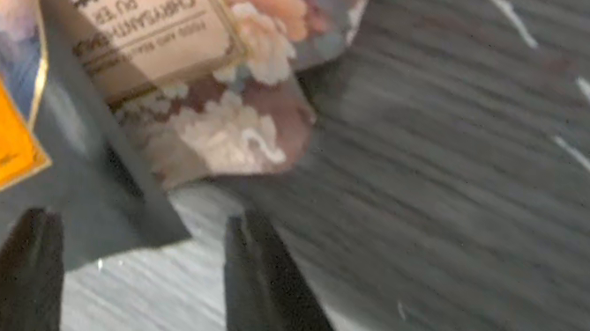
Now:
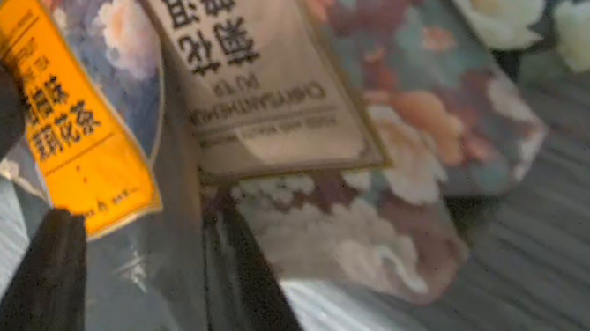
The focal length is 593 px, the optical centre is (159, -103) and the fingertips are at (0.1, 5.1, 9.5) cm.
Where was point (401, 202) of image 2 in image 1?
[261, 86]
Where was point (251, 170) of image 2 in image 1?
[133, 89]
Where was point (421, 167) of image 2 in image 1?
[276, 51]
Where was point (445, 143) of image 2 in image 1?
[294, 24]
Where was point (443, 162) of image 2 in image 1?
[292, 41]
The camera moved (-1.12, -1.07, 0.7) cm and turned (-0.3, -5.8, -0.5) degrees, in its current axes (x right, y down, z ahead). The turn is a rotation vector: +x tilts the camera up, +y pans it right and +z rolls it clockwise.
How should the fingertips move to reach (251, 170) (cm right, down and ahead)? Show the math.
Match in image 1: (133, 89)
Lens distortion: small
Without the rotation = (133, 89) rotated by (0.3, 5.8, 0.5) degrees = (191, 86)
Shift in y = 86 - 170 = -84 px
Pixels from centre = 86 - (-103) = 189 px
Depth = (focal length * move down - pixels from centre * move ahead) / shift = (593 * (-1.07) - 189 * 0.7) / (-84) = (-634.51 - 132.3) / (-84) = -766.81 / (-84) = 9.1 cm
Right of the camera: about 1.4 cm
Down from the camera: about 3.9 cm
From the fingertips = (right, down, depth) - fingertips = (1.4, 3.9, 9.1) - (0.1, 5.1, 9.5) = (1.3, -1.2, -0.4) cm
If I closed now, would that point be between the fingertips? maybe
